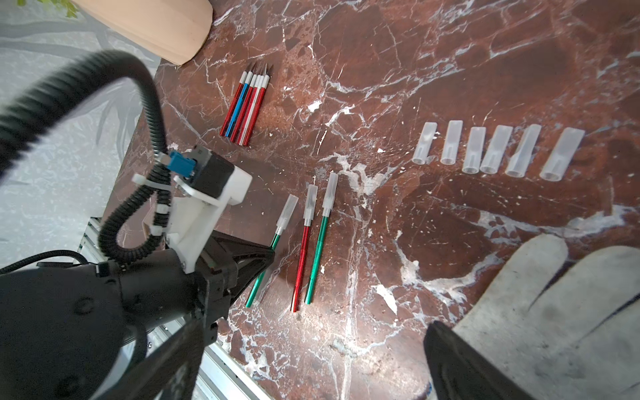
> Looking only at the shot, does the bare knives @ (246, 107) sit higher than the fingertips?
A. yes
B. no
A
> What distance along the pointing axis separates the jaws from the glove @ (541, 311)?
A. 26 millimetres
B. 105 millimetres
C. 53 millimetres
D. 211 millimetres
C
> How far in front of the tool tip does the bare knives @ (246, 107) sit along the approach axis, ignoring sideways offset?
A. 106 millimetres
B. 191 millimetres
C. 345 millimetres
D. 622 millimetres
C
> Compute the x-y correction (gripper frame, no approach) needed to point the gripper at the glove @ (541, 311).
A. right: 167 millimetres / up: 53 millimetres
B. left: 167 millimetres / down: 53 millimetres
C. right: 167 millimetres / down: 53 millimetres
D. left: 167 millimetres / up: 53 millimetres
C
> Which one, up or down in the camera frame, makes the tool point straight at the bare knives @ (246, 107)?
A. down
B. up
B
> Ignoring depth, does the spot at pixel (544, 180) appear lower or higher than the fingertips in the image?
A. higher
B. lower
A
